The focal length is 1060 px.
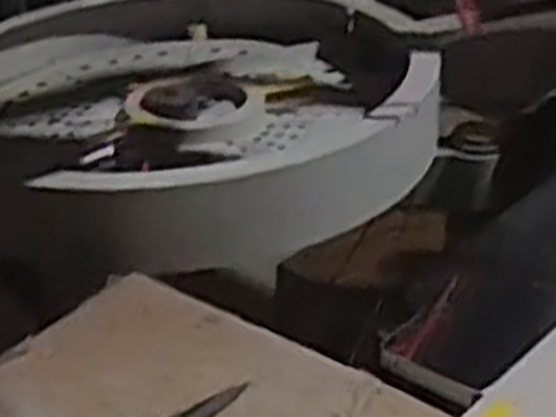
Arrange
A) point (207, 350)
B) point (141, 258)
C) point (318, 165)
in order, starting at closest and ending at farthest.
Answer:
point (207, 350), point (318, 165), point (141, 258)

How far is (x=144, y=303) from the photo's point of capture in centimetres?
102.5

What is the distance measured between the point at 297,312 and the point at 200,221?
428mm

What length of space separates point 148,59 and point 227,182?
1.838 ft

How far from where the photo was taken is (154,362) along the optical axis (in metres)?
0.957

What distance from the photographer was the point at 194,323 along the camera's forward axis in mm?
1017

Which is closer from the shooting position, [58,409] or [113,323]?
[58,409]

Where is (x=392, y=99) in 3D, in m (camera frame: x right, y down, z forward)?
(0.128, -0.123, 1.217)

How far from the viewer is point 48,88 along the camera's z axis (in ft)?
4.859

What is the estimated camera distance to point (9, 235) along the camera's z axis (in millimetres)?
1184

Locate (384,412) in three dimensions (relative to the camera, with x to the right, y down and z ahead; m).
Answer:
(0.087, 0.166, 0.872)

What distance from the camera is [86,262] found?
1222 millimetres

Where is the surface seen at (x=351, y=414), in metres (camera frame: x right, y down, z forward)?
(0.059, 0.168, 0.865)

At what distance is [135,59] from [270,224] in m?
0.507

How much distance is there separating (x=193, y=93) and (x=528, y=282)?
58.4 cm

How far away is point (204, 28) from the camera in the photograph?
1603 mm

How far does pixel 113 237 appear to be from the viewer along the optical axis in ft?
3.863

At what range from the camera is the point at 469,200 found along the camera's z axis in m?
1.489

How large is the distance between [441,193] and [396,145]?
0.338 metres

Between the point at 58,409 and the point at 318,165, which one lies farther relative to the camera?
the point at 318,165

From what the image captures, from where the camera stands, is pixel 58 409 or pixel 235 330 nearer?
pixel 58 409

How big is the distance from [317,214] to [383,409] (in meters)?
0.327

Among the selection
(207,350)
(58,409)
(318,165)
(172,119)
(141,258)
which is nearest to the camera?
(58,409)
